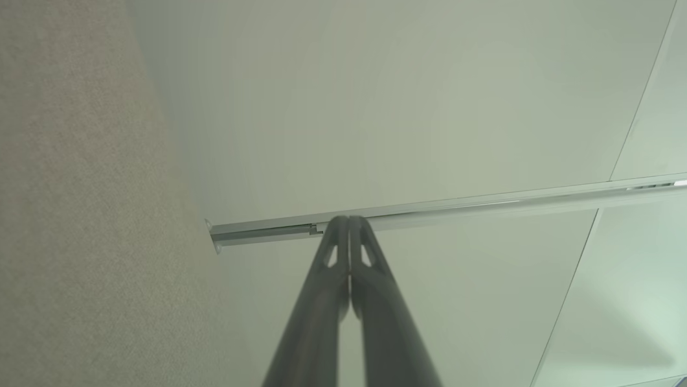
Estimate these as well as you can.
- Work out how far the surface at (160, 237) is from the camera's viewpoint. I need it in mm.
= 284
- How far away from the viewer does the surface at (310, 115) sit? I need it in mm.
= 638
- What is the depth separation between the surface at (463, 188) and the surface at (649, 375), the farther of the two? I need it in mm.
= 464
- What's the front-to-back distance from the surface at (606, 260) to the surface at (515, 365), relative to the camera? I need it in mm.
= 216
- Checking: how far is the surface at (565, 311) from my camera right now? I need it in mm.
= 971
